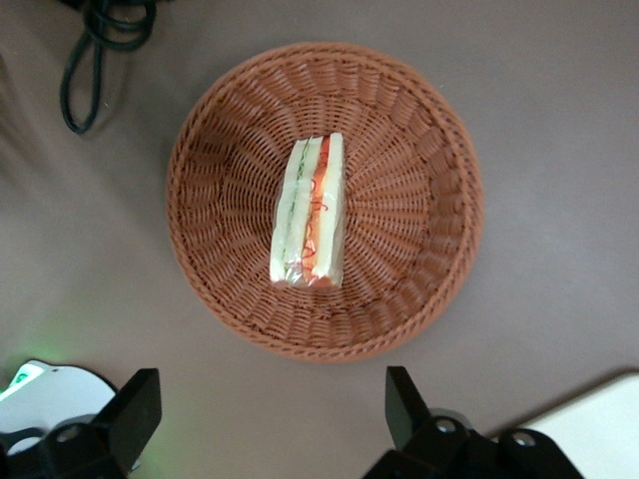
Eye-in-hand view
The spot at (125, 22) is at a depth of 388 mm.
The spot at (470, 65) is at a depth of 356 mm.
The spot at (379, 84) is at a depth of 337 mm.
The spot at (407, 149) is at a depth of 371 mm.
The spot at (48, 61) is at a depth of 420 mm.
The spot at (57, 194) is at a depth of 452 mm.
